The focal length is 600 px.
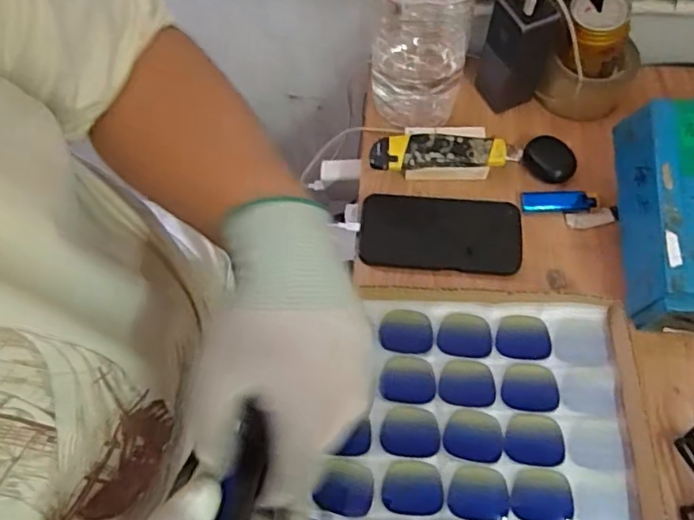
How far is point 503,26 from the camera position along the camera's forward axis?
612 mm

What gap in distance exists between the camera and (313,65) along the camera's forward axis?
790 mm

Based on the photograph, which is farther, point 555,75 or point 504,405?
point 555,75

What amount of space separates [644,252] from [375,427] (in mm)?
295

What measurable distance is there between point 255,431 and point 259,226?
4.03 inches

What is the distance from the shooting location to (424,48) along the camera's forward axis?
662 millimetres

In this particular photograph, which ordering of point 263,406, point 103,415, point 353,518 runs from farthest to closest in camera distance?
point 353,518
point 103,415
point 263,406

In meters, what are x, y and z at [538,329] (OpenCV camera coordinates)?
(0.178, 0.064, 0.554)

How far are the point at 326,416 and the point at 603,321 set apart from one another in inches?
14.57

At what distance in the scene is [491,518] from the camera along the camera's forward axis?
488 mm

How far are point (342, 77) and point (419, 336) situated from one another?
408 millimetres

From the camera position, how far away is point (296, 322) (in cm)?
28.0

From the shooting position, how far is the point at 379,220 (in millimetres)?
640

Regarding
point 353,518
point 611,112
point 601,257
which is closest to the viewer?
point 353,518

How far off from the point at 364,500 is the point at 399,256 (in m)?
0.241

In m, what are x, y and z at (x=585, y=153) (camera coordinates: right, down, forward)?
(0.279, -0.125, 0.698)

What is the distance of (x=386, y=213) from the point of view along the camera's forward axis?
25.26 inches

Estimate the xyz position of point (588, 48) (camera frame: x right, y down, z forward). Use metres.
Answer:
(0.249, -0.218, 0.614)

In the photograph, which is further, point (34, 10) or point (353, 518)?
point (353, 518)

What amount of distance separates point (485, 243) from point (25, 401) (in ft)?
1.456

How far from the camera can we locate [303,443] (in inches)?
10.99

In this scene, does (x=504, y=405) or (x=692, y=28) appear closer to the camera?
(x=504, y=405)

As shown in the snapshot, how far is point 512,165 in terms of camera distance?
25.63 inches
